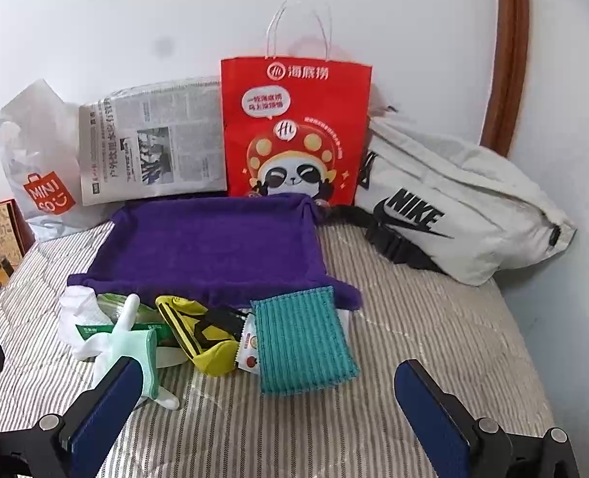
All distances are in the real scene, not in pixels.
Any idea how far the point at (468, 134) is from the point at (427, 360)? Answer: About 52.8 cm.
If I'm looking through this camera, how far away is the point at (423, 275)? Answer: That's 43.4 cm.
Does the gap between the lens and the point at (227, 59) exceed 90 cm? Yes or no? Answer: No
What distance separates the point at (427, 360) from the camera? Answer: I'd estimate 31.3 cm.
